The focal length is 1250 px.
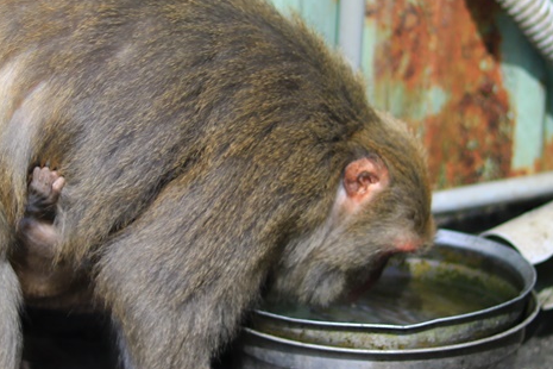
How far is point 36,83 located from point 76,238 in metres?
0.50

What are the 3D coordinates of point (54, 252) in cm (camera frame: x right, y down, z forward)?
(-71, 22, 398)

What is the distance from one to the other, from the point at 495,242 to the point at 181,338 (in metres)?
1.47

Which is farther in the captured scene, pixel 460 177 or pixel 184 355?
pixel 460 177

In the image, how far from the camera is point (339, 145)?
3.99m

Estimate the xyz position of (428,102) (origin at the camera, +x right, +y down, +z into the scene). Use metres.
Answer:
(0.67, -0.36, 5.54)

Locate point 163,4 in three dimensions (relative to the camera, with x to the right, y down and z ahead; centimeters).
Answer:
(-35, -55, 383)

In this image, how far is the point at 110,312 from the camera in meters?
4.05

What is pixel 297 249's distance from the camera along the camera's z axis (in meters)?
4.11

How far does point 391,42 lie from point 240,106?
175 cm

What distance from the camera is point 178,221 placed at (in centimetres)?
371

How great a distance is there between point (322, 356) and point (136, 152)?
0.90 metres

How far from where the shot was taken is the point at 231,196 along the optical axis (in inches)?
148

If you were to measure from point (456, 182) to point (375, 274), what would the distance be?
149 cm

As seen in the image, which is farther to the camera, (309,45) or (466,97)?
(466,97)

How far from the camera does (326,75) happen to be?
13.2ft

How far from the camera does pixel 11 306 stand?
148 inches

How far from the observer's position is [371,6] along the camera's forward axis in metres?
5.30

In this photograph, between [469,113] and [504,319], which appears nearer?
[504,319]

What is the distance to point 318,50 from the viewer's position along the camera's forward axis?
160 inches

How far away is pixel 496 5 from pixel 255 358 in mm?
2183
